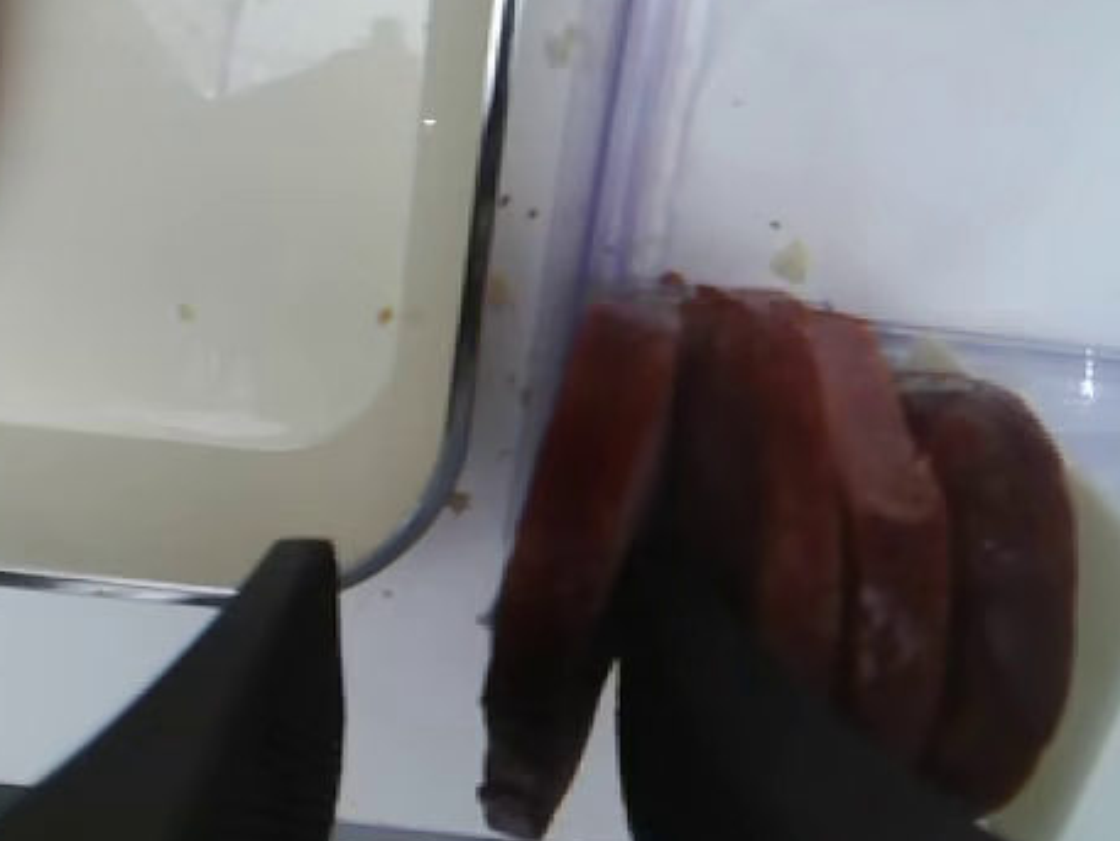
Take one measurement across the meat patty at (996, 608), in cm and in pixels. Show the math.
Real span ≈ 4.2 cm
Edge pixels: (982, 383), (1009, 797)
Apparent span = √((1009 − 982)² + (797 − 383)²) = 415 px
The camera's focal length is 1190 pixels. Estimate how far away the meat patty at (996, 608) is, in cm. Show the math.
Depth = focal length × real span ÷ apparent span = 1190 × 4.2 ÷ 415 = 12.0 cm
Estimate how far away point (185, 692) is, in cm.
8.4
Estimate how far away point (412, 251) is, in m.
0.17
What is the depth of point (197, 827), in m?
0.07
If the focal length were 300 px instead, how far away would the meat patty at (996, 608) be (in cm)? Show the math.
Depth = focal length × real span ÷ apparent span = 300 × 4.2 ÷ 415 = 3.0 cm
